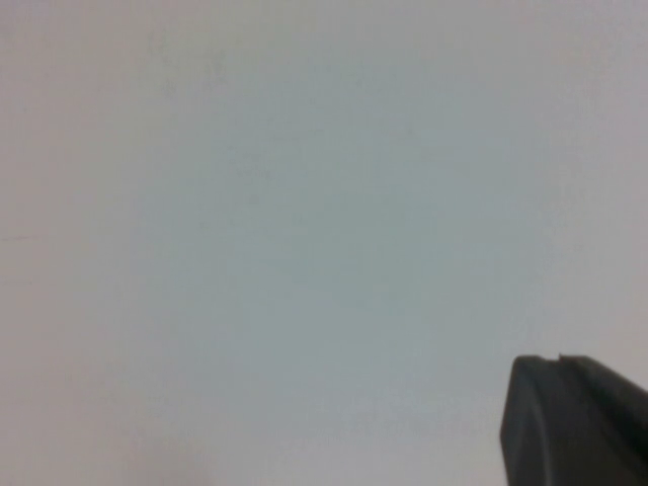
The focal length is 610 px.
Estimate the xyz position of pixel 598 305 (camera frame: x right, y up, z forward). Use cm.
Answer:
(22.5, -4.6, 51.2)

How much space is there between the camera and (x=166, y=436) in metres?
0.57

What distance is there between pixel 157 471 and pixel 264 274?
22.0cm

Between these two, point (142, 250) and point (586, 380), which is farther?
point (142, 250)

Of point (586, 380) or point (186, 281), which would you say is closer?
point (586, 380)

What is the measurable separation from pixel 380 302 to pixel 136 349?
22.3 centimetres

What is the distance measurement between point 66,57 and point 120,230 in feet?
0.48

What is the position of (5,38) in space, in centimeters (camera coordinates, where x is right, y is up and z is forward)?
(-25.8, 16.9, 49.8)

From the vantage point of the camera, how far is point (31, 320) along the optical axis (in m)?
0.56

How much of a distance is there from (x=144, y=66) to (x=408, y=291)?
28.3 cm

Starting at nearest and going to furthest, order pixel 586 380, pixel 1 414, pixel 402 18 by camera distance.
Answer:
1. pixel 586 380
2. pixel 402 18
3. pixel 1 414

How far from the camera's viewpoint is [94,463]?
22.99 inches

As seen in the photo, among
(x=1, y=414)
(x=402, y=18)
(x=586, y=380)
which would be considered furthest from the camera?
(x=1, y=414)

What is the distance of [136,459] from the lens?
580mm

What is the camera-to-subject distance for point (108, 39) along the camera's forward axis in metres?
0.49

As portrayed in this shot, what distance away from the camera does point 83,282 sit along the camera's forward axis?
54.4cm

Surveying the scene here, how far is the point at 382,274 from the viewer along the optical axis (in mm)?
521

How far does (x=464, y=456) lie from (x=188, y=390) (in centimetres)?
25.5

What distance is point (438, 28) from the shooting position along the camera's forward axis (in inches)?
18.44

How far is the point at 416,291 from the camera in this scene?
52.1 cm

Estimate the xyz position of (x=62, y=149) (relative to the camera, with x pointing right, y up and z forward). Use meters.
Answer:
(-0.220, 0.083, 0.517)

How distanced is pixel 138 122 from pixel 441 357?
1.060 ft
